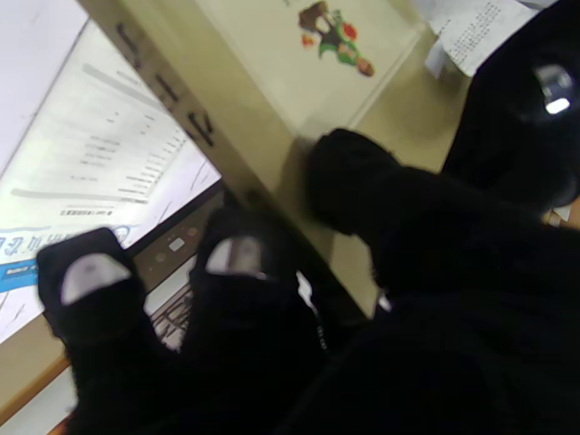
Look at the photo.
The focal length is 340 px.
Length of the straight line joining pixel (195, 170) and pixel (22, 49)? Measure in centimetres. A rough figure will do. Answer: 26 centimetres.
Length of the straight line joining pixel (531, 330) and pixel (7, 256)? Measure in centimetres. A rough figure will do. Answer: 36 centimetres.
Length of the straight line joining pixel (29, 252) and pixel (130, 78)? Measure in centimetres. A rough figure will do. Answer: 19 centimetres.
